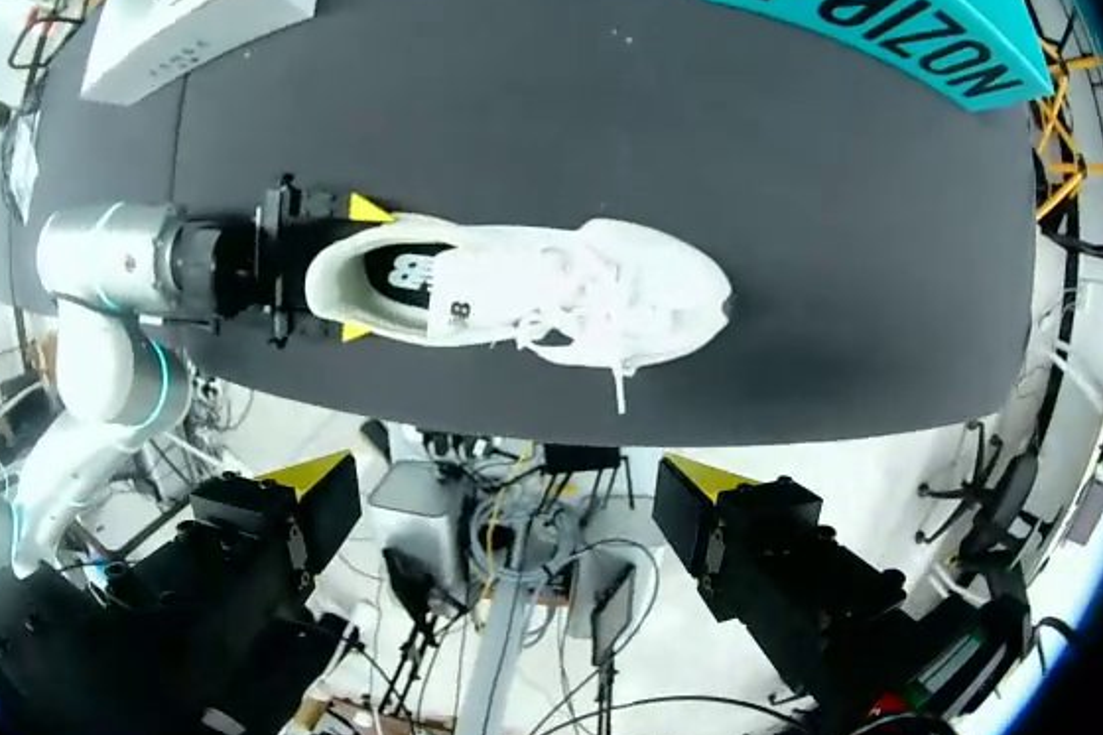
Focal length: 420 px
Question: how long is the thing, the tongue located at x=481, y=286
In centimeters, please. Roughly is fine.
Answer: ~7 cm

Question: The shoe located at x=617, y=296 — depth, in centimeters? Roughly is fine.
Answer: ~24 cm

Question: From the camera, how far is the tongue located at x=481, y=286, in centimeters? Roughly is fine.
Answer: ~22 cm

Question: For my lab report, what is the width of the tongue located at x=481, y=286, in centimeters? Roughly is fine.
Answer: ~4 cm

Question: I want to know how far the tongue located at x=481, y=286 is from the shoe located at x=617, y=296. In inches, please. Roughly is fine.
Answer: ~3 in

